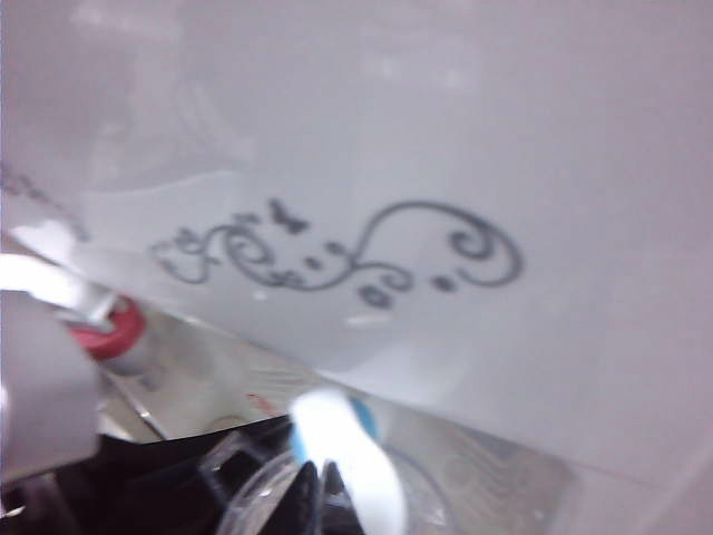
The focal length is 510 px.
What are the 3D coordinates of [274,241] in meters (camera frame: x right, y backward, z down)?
(-0.015, -0.089, -0.004)

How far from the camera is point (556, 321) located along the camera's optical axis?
0.229 ft

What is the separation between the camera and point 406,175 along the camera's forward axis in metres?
0.064

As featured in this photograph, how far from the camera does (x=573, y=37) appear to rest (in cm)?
4.4

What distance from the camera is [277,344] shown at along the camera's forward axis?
0.384 feet

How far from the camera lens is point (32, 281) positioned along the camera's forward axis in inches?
6.75

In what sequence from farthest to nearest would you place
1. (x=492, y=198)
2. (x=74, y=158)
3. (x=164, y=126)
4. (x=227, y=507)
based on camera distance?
(x=227, y=507) → (x=74, y=158) → (x=164, y=126) → (x=492, y=198)

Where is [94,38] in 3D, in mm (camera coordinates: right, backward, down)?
(-39, -75, -33)

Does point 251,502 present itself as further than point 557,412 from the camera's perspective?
Yes

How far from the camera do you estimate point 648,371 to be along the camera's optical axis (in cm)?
6.8

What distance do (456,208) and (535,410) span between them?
1.68 inches

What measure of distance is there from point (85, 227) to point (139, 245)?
0.020 metres

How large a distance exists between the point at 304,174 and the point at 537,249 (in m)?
0.034

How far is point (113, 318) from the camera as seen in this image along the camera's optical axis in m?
0.182

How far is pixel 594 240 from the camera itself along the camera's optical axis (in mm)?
58

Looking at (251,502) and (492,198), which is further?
(251,502)

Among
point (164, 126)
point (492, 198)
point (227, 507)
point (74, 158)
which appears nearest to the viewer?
point (492, 198)

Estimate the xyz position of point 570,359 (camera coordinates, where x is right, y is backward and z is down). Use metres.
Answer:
(0.030, -0.074, 0.014)

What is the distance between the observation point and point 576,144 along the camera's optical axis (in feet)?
0.167

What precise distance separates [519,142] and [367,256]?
3.3 cm

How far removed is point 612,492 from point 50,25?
125 millimetres

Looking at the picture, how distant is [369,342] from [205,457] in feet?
0.412

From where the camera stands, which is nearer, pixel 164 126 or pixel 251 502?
pixel 164 126
